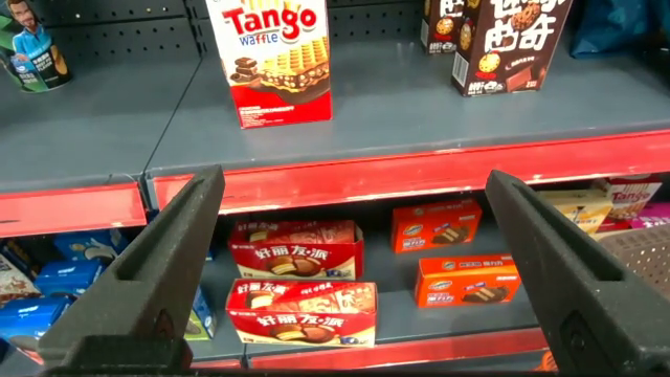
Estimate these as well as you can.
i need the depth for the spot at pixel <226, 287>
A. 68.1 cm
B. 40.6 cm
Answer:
A
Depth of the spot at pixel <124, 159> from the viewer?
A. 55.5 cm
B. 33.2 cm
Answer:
B
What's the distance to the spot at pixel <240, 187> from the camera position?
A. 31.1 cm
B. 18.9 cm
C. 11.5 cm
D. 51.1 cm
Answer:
A
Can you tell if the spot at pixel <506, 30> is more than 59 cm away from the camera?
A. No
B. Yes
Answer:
A
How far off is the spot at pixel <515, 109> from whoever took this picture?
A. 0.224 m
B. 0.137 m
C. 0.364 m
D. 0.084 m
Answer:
C
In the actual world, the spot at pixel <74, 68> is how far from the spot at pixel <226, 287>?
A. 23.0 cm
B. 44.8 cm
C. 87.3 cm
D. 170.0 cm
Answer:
B
